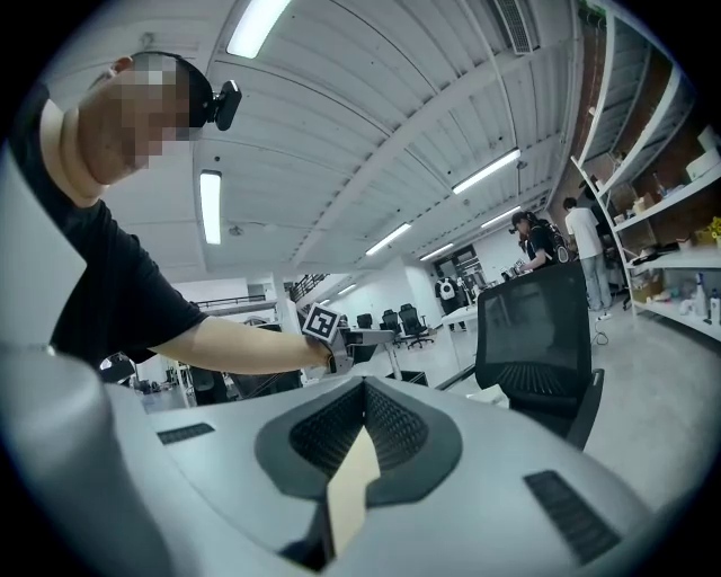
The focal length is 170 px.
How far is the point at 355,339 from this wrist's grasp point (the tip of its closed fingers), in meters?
0.250

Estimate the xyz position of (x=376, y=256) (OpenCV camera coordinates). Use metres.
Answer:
(0.379, -1.119, 4.952)

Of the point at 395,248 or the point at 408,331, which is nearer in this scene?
the point at 408,331

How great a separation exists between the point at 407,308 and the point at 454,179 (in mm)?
3162

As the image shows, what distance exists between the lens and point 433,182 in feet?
8.226

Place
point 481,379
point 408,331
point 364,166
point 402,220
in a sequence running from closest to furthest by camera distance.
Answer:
point 481,379
point 364,166
point 402,220
point 408,331

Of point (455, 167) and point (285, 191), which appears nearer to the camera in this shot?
point (285, 191)

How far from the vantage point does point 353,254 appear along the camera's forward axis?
4542mm

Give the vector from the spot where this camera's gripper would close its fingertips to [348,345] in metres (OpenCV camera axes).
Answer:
(-0.026, 0.056, 0.247)

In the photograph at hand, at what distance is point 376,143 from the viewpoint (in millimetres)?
1621

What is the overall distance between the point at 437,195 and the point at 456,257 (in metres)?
2.973

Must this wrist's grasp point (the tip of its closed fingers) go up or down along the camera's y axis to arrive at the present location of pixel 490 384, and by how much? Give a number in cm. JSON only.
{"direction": "down", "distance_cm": 33.5}

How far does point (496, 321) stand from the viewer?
62.1 cm

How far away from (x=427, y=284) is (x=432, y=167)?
3724 millimetres

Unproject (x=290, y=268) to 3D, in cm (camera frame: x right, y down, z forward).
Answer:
(-176.9, -60.7, 385.4)

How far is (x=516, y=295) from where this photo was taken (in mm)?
539

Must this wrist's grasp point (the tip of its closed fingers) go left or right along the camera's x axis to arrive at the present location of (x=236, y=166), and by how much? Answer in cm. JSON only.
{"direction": "left", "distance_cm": 136.2}

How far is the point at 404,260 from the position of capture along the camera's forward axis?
4.950m

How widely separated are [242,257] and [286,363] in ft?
11.928

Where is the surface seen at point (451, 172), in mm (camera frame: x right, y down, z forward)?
(1472, -2051, 2334)

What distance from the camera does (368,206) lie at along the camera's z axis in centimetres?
280.9

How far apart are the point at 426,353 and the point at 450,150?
3632 mm

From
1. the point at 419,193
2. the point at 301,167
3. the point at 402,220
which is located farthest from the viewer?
the point at 402,220

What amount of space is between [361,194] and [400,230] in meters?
1.030

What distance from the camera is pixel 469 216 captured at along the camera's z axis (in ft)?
13.556

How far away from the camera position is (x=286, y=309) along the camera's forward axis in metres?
3.485

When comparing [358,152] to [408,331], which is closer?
[358,152]
